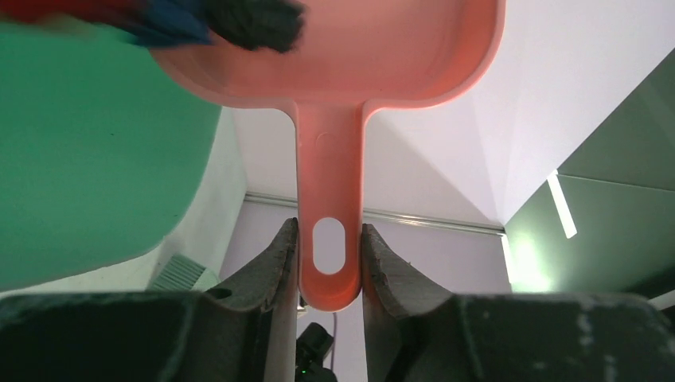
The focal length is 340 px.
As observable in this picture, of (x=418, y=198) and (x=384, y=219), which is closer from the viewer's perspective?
(x=418, y=198)

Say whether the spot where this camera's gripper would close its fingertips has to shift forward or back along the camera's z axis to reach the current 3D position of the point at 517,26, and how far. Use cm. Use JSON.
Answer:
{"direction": "forward", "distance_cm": 52.9}

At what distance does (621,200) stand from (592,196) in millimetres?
182

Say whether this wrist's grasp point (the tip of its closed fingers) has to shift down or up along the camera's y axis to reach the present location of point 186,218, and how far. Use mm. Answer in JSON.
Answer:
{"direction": "down", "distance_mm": 38}

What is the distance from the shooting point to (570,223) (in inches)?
98.99

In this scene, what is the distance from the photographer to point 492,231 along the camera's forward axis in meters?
1.276

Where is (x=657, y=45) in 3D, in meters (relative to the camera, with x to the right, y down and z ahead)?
(0.643, -0.296, 0.686)

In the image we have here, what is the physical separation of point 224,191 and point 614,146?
2.389 m

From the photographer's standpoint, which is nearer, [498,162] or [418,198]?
[498,162]

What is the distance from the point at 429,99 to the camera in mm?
130

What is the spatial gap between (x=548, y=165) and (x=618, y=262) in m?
2.454

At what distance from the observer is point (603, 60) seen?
28.42 inches

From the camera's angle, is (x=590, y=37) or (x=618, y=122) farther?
(x=618, y=122)

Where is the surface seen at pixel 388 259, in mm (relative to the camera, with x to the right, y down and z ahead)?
(15, 20, 104)

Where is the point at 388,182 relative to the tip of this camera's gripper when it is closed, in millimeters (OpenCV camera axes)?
(158, -49, 953)

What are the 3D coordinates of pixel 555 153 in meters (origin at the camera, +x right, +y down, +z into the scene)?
(0.610, -0.108, 0.956)

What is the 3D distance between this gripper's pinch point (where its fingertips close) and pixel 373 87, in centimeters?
6.8

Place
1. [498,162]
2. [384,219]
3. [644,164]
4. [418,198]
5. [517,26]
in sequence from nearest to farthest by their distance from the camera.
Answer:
[517,26]
[498,162]
[418,198]
[384,219]
[644,164]

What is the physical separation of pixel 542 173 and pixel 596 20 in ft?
1.549

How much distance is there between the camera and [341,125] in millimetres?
130

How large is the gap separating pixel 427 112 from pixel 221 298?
2.823ft

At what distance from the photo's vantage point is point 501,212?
3.935 feet

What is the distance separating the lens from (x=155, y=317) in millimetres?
32

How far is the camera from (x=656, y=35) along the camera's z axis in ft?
2.203

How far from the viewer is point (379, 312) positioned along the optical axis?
82mm

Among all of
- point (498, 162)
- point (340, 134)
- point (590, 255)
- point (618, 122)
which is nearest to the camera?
point (340, 134)

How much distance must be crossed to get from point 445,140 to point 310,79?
0.849 m
